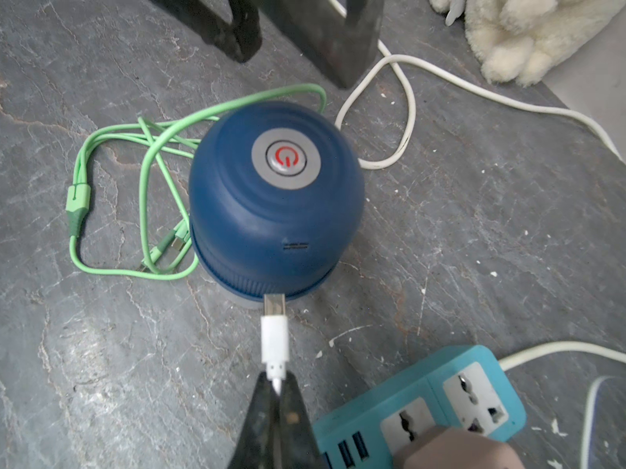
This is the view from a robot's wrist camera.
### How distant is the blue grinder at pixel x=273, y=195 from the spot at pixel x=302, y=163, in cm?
Approximately 2.0 centimeters.

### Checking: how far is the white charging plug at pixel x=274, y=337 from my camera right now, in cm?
Approximately 8.6 centimeters.

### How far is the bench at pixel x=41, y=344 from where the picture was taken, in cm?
Approximately 14.6 centimeters.

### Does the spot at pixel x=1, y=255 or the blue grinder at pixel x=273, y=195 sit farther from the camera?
The spot at pixel x=1, y=255.

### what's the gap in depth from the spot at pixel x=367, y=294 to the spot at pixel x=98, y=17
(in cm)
Approximately 3.6 centimeters.

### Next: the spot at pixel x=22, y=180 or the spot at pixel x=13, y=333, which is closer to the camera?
The spot at pixel x=13, y=333.

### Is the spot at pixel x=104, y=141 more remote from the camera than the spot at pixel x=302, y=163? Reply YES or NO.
YES.

